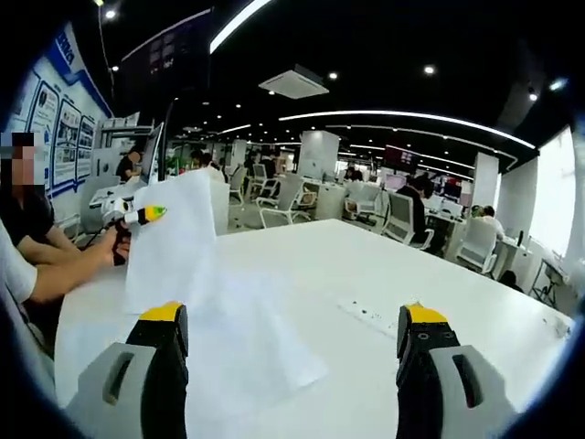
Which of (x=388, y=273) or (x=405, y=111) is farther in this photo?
(x=405, y=111)

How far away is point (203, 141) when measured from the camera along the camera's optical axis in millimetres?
5049

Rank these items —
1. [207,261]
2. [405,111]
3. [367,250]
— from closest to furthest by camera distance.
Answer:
1. [207,261]
2. [367,250]
3. [405,111]

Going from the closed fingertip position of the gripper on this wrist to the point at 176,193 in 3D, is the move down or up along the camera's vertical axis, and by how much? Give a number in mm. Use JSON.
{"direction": "up", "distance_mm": 117}

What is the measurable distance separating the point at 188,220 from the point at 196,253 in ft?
0.23

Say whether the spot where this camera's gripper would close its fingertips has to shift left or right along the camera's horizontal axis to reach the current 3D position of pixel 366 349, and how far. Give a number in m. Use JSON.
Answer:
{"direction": "right", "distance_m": 0.112}

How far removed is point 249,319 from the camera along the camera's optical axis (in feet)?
0.99

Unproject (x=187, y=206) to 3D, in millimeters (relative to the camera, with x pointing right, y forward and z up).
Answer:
(-220, 362, 33)

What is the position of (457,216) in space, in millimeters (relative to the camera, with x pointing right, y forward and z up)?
(2645, 2249, 91)

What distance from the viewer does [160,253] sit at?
317mm

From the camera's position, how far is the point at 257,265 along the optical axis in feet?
1.62

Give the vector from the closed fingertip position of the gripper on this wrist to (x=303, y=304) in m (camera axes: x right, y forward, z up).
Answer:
(0.011, 0.237, -0.111)

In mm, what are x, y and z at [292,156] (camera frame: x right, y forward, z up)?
(-19, 5093, 1792)

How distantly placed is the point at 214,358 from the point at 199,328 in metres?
0.07

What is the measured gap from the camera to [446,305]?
0.35 metres

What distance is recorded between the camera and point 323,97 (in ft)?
12.22

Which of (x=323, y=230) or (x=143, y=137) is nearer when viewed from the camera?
(x=323, y=230)

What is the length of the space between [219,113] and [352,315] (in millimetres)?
5965

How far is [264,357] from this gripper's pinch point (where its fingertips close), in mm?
182

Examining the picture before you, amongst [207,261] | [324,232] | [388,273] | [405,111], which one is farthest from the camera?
[405,111]

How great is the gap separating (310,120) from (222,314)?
5.40 meters

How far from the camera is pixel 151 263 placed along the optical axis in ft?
1.00

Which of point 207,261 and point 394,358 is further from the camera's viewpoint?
point 207,261

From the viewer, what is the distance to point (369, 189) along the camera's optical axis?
3388 millimetres

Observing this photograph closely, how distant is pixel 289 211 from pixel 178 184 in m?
1.62

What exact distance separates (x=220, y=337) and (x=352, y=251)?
20.79 inches

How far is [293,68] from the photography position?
7.287 feet
